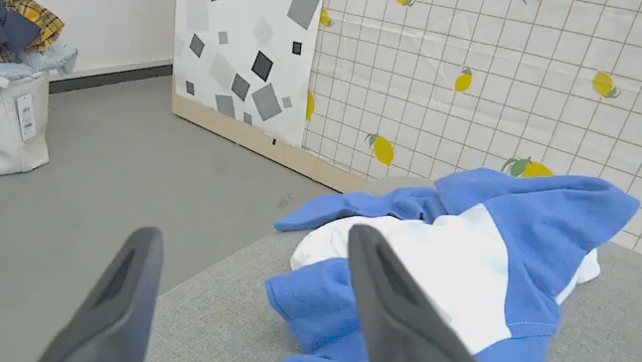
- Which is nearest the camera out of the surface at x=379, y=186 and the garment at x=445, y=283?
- the garment at x=445, y=283
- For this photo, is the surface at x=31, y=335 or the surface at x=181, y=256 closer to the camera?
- the surface at x=31, y=335
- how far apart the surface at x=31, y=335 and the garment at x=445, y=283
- ~738 millimeters
